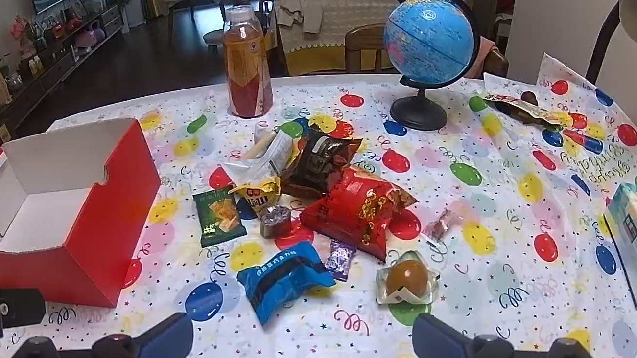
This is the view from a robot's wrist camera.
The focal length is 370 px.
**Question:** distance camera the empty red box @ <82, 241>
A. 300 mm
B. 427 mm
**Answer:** A.

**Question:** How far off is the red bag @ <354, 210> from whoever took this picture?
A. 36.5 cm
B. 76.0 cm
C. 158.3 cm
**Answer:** A.

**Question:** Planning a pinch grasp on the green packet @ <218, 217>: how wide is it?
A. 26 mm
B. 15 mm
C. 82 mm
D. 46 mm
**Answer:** D.

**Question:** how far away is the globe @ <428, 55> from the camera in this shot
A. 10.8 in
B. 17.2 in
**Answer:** B.

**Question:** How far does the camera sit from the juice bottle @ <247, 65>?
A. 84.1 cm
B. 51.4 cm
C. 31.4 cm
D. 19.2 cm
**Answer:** B.

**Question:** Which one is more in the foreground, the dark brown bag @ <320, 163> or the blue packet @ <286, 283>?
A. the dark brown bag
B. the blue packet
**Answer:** B.

